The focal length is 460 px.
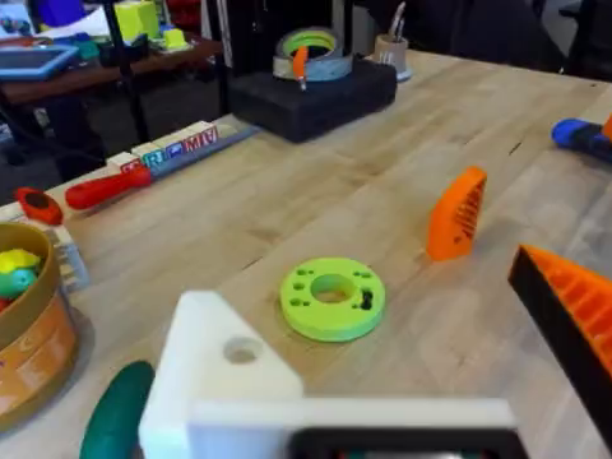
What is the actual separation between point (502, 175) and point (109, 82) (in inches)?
47.99

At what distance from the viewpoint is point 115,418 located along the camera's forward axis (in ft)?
0.97

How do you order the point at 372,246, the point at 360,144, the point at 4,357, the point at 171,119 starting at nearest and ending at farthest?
the point at 4,357
the point at 372,246
the point at 360,144
the point at 171,119

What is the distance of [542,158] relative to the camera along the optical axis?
0.61 metres

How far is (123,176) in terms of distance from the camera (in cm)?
57.0

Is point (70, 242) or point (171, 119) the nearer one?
point (70, 242)

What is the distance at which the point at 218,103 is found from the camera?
10.267 ft

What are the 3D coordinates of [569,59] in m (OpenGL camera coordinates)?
(0.913, 0.590, -1.629)

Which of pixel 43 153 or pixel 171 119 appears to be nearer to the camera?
pixel 43 153

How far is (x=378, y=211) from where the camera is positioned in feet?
1.72

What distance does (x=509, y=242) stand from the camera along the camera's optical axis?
470mm

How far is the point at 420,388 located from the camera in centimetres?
33.6

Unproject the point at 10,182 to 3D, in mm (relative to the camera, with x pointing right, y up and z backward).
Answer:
(-1544, 243, -2410)

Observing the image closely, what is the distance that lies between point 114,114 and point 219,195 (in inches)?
111.08

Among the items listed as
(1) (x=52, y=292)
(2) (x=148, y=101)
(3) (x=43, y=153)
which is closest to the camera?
(1) (x=52, y=292)

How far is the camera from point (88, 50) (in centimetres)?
144.3

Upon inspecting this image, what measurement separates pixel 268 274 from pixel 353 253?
89 millimetres

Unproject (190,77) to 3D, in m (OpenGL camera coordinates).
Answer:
(-0.905, 1.193, -3.641)

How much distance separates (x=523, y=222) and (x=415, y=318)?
0.637 ft

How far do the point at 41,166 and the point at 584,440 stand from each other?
2838 mm

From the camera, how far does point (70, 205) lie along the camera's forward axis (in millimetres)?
530

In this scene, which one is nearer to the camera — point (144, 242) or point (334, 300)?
point (334, 300)

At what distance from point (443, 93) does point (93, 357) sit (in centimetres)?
69.1
